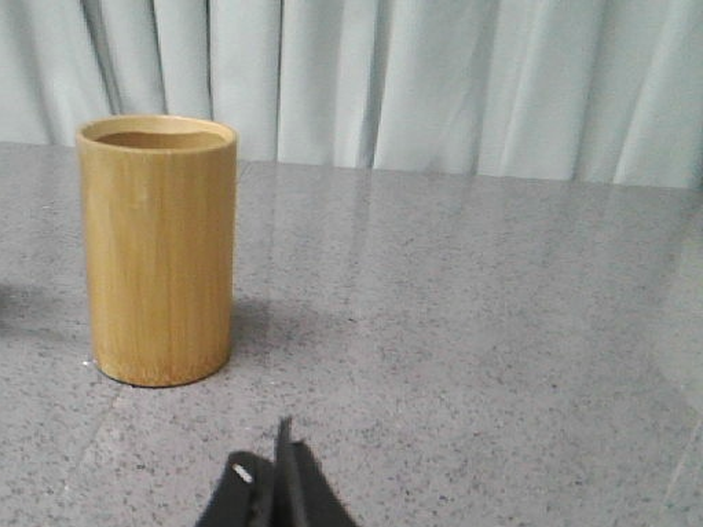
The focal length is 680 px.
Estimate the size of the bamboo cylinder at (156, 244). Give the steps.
Physical size: about 14.8 cm
Endpoints: (156, 116), (156, 385)
Size in pixels = 385 - 116 = 269 px
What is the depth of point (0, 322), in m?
0.428
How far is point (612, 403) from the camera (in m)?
0.369
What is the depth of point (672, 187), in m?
0.717
